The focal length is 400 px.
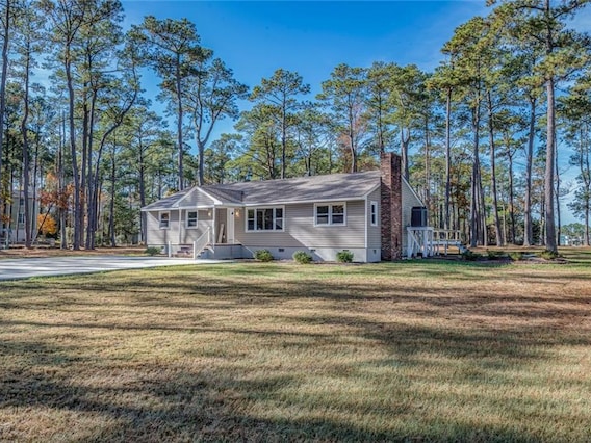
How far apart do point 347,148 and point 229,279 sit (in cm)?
3052

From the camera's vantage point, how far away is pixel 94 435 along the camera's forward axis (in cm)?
268

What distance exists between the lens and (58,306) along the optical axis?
6.74m

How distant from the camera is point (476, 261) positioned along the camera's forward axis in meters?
17.0

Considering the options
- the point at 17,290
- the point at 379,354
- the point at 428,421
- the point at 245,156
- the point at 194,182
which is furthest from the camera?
the point at 194,182

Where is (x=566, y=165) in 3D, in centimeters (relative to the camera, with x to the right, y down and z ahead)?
(2802, -577, 4296)

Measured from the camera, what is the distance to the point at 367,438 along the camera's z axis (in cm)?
271

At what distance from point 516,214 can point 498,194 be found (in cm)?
412

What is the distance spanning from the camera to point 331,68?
32658 mm

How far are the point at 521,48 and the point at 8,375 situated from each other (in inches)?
934

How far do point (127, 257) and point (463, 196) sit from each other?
34.2 metres

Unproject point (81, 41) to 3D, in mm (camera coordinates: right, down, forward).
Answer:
(-13581, -11460, 25206)

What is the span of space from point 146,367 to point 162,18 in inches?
1065

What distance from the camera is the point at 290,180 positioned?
22.3 meters

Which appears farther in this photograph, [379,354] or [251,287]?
[251,287]

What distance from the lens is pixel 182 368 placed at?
391 cm

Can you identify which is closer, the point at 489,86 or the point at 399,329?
the point at 399,329

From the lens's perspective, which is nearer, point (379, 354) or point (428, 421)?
point (428, 421)

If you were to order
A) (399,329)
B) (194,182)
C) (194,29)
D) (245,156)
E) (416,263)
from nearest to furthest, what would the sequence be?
(399,329) < (416,263) < (194,29) < (245,156) < (194,182)

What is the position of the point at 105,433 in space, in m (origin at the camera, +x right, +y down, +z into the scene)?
(-1.29, 1.44, 2.70)

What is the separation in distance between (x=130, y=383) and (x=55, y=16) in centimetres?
2758

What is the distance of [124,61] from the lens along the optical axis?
27.1 metres

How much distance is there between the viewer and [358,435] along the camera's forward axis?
2.75 m
